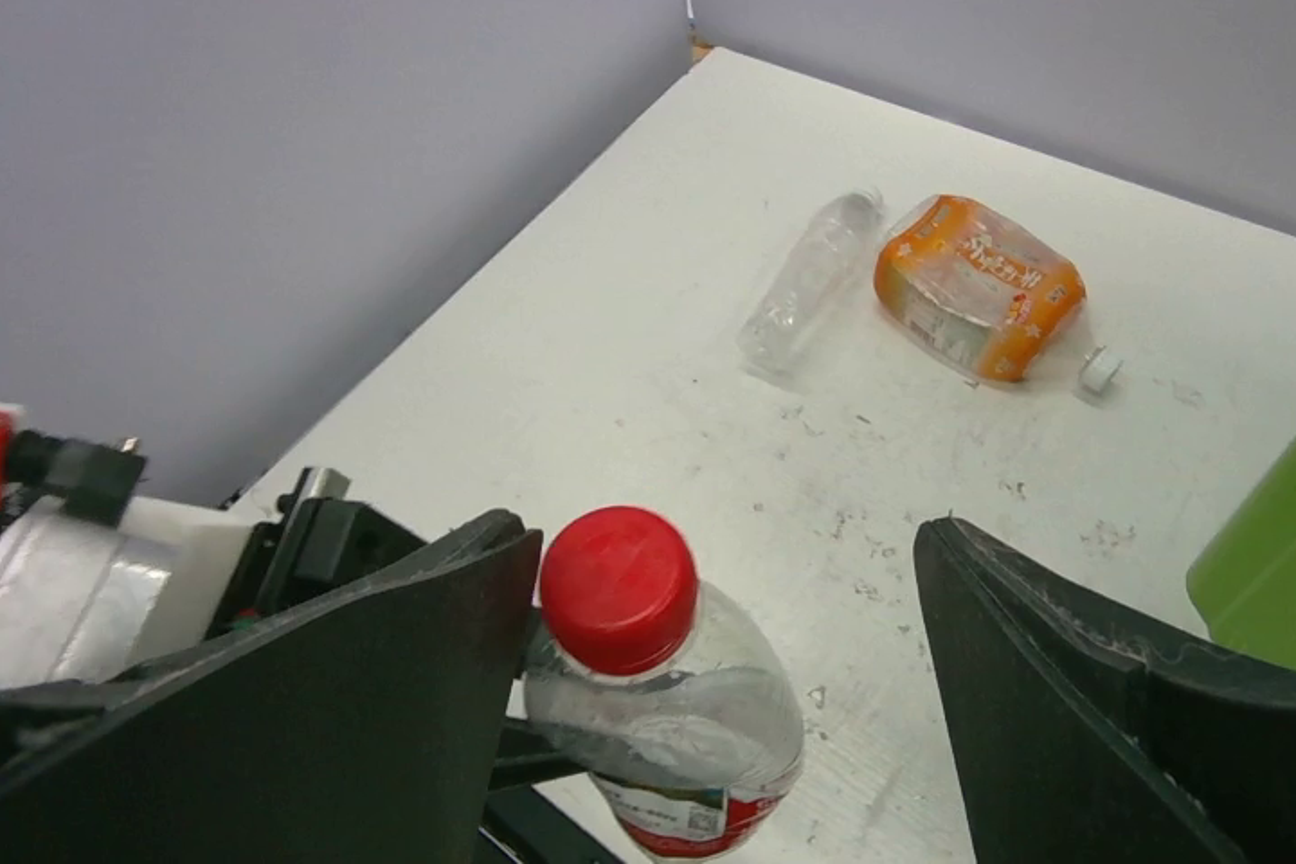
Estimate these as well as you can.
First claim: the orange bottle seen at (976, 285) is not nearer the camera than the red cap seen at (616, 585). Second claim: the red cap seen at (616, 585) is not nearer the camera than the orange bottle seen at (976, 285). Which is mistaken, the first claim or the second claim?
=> the second claim
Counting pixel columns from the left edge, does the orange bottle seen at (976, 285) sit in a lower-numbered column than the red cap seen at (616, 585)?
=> no
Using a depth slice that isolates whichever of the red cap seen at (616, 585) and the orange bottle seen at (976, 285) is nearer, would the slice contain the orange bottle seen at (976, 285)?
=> no
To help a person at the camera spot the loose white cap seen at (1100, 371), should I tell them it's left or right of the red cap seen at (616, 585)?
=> right
